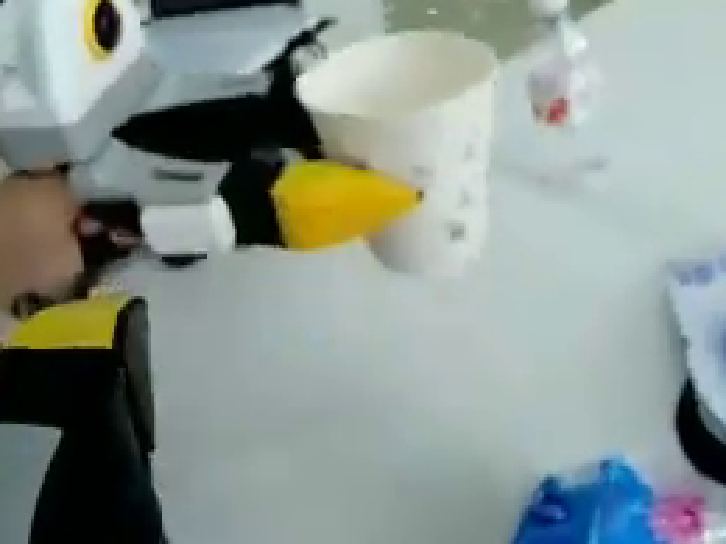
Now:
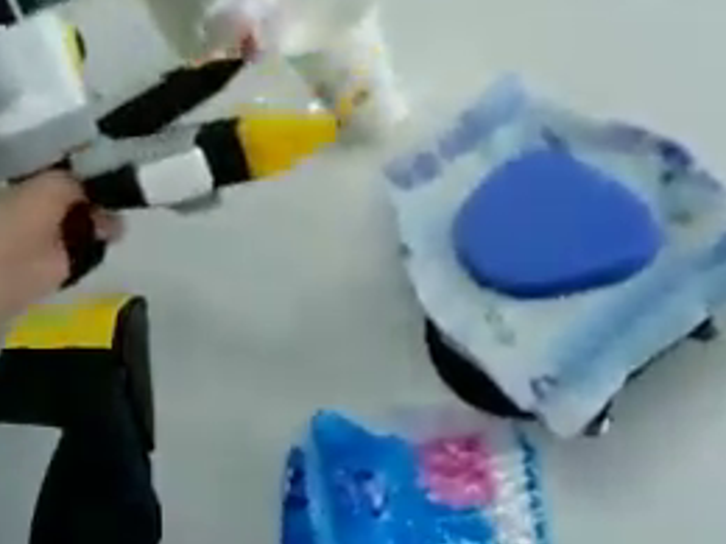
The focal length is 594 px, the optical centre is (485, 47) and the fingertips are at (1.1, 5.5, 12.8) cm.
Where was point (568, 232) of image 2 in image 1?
out of view
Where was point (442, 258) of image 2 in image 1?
[715, 354]
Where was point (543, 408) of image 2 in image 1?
out of view
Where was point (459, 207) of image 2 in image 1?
out of view
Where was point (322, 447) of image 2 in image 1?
[609, 486]
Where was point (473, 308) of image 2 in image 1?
out of view
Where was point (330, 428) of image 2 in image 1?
[616, 472]
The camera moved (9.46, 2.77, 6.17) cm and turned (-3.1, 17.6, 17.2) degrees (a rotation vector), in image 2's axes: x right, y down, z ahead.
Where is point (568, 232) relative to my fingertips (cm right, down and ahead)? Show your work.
Match in image 1: out of view, so can't triangulate
Depth ≈ 23.1 cm
Right of the camera ≈ 3.3 cm
Down from the camera ≈ 7.5 cm
From the fingertips = (right, down, depth) - fingertips = (3.3, 7.5, 23.1) - (1.1, 5.5, 12.8) = (2.2, 2.0, 10.3) cm
Would closing now pinch that exact spot? no
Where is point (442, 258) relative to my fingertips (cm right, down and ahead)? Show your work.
Match in image 1: (715, 354)
Lens distortion: too large to triangulate
Depth ≈ 24.9 cm
Right of the camera ≈ -1.9 cm
Down from the camera ≈ 9.3 cm
From the fingertips = (right, down, depth) - fingertips = (-1.9, 9.3, 24.9) - (1.1, 5.5, 12.8) = (-3.0, 3.8, 12.1) cm
Would closing now pinch that exact spot? no
